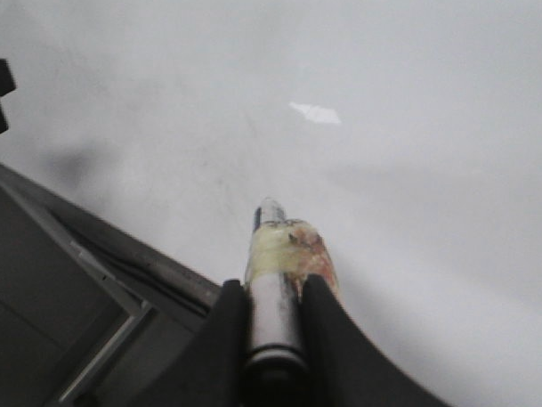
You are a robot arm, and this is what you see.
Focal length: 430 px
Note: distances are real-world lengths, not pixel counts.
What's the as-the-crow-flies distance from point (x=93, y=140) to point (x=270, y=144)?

21.4 cm

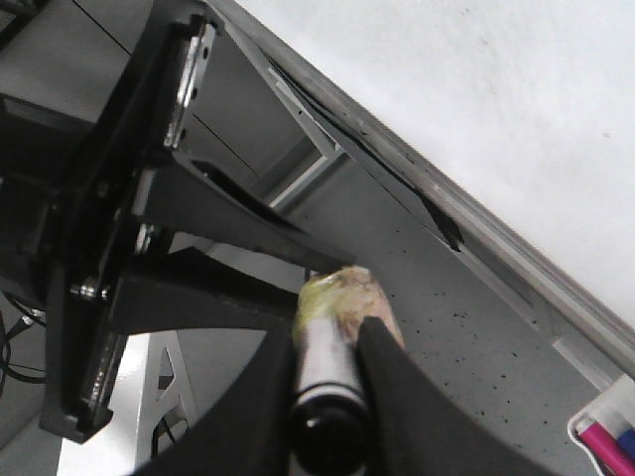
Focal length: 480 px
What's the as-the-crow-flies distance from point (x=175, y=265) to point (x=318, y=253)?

5.1 cm

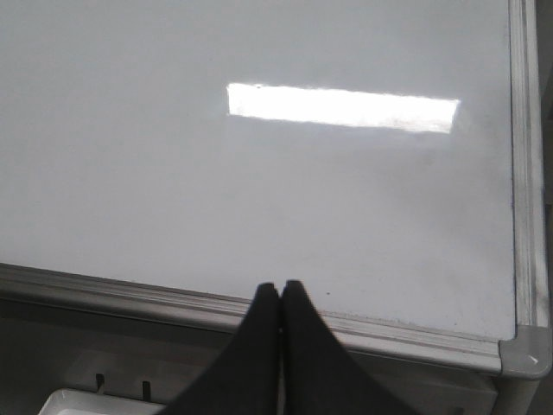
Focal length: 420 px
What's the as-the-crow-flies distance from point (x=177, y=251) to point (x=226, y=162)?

7.1 cm

